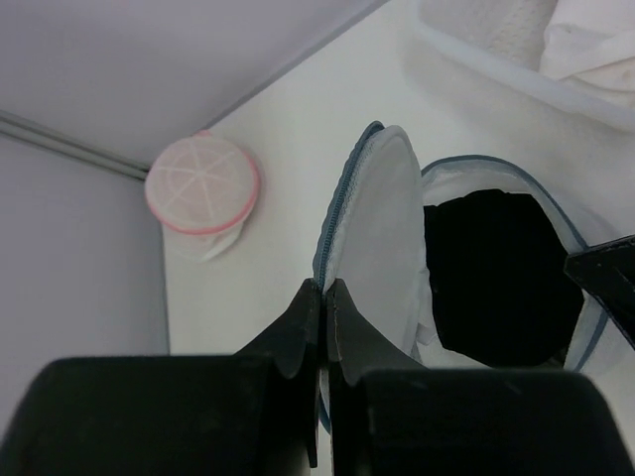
Camera-frame coordinates of the round lid (x right, y down, z forward), in m? Answer: (-0.167, -0.077, 0.537)
